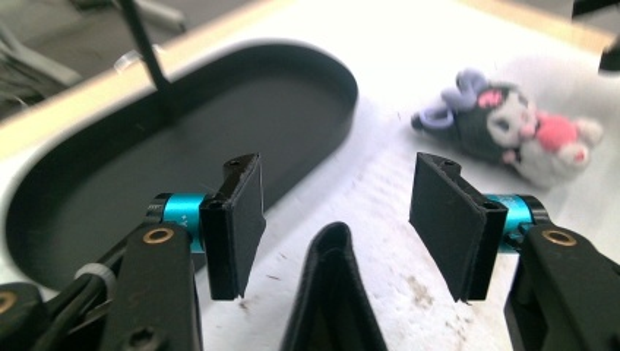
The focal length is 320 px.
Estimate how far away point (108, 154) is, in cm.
27.1
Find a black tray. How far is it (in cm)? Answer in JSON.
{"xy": [265, 103], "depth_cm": 32.2}
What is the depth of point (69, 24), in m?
1.610
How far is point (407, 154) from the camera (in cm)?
28.8
